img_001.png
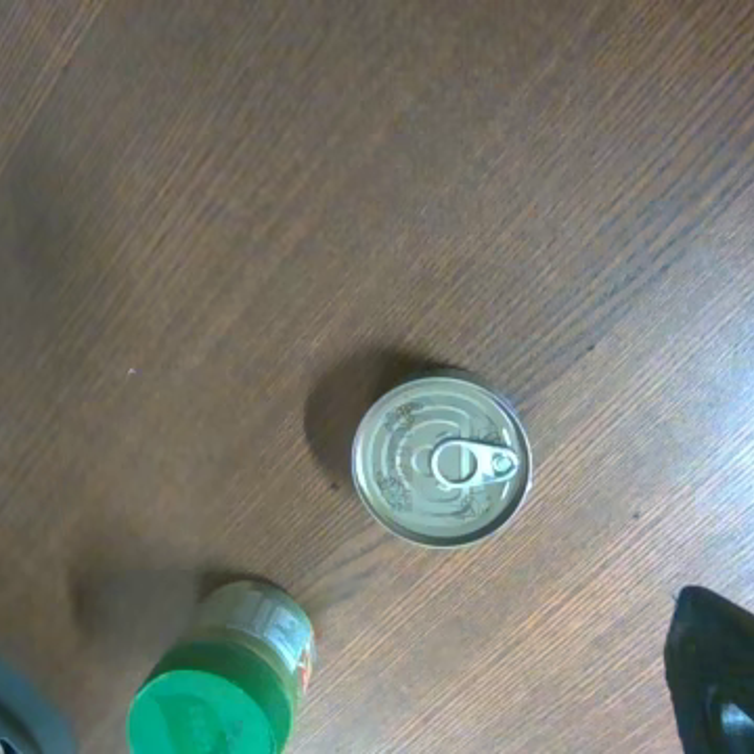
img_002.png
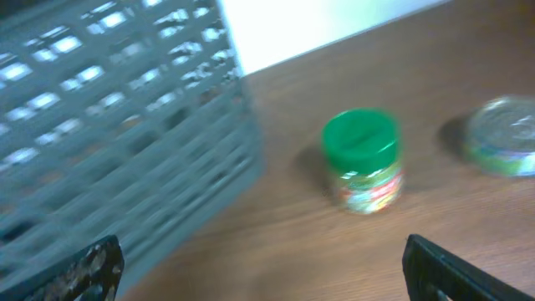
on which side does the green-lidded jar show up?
right
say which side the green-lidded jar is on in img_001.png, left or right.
left
